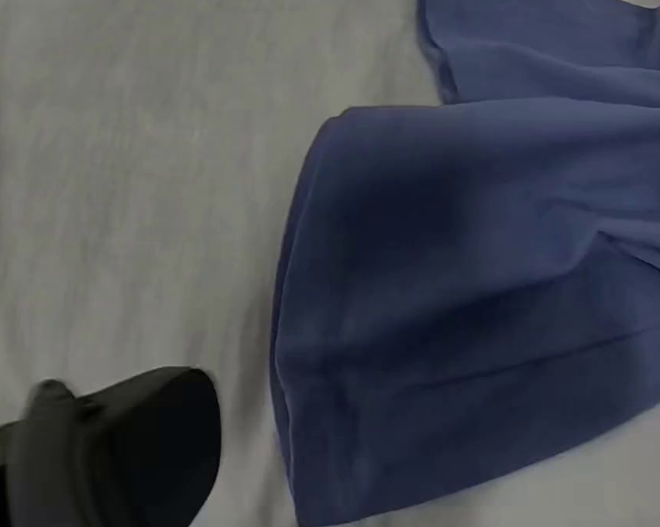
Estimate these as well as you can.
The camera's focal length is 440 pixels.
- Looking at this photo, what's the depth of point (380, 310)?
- 5.6 inches
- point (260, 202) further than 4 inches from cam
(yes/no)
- yes
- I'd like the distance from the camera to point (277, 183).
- 6.6 inches
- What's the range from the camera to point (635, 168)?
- 5.9 inches
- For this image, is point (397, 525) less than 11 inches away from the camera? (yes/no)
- yes
